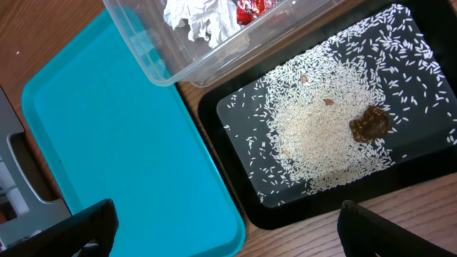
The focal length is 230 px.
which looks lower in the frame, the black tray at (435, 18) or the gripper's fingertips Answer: the gripper's fingertips
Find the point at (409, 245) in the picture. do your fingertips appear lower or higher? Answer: higher
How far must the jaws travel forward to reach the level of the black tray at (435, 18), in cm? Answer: 19.3 centimetres
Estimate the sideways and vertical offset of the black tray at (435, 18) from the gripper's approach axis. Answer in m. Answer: right: 0.215 metres / up: 0.075 metres
